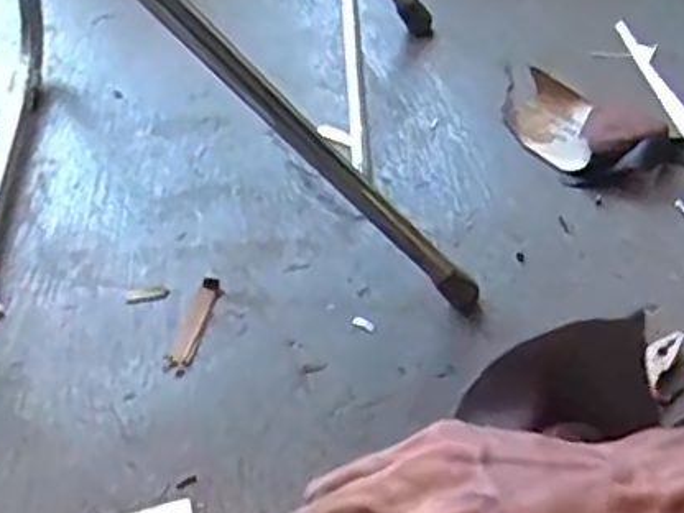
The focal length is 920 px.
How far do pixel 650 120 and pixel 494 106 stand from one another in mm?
163

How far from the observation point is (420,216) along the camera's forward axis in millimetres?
878

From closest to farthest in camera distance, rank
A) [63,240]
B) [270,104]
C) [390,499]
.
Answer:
[390,499], [270,104], [63,240]

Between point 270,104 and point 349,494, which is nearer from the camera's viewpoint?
point 349,494

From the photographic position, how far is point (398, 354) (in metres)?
0.778

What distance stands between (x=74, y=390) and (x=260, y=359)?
0.480ft

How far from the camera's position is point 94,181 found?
3.106 ft

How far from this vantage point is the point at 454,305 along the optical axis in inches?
30.67

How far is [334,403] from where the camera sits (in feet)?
2.458

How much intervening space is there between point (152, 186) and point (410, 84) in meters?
0.282

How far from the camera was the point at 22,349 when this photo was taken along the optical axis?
32.36 inches

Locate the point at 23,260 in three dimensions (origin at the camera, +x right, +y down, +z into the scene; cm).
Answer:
(-27.5, 0.4, 88.4)

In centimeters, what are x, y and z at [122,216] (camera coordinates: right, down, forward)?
(-19.8, -3.7, 91.0)

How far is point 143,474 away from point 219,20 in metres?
0.549

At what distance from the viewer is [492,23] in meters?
1.026

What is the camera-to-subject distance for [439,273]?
2.490 ft

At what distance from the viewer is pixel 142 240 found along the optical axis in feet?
2.916

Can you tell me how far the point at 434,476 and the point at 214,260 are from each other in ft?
1.948

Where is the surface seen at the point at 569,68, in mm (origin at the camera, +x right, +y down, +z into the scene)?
(248, -206, 984)

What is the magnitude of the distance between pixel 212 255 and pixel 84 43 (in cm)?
35.3

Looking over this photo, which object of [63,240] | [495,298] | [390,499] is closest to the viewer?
[390,499]

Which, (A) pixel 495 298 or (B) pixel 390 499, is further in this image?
(A) pixel 495 298
